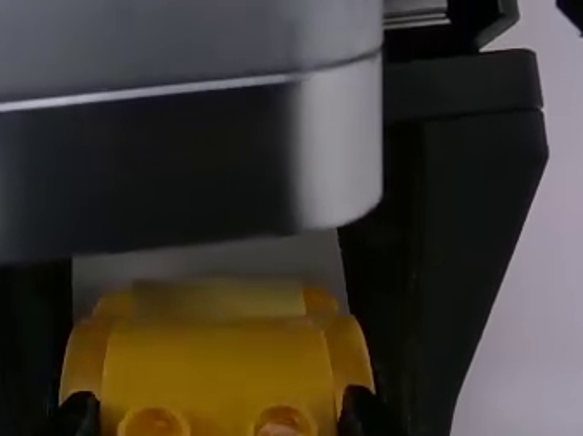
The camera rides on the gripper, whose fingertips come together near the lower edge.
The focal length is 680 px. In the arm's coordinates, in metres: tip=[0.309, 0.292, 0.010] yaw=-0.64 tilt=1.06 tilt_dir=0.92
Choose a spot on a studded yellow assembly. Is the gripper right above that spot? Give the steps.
Studded yellow assembly: at (218, 381)
Spot straight below the gripper: (225, 429)
Offset right in the image ~ -0.001 m
Offset up in the image ~ 0.005 m
Image right, in the arm's axes = (cos(yaw), sin(yaw)) = (cos(-0.64), sin(-0.64)) = (0.802, -0.597)
Image up, in the arm's axes = (-sin(yaw), cos(yaw)) = (0.597, 0.802)
Move = offset right * image right + offset up * image up = -0.001 * (0.802, -0.597) + 0.005 * (0.597, 0.802) = (0.002, 0.005) m
Goal = tip + move = (0.309, 0.292) + (0.002, 0.005) = (0.311, 0.297) m
Distance to move = sqrt(0.002**2 + 0.005**2) = 0.005 m
Lined up (within 0.02 m)? 0.005 < 0.02, so yes
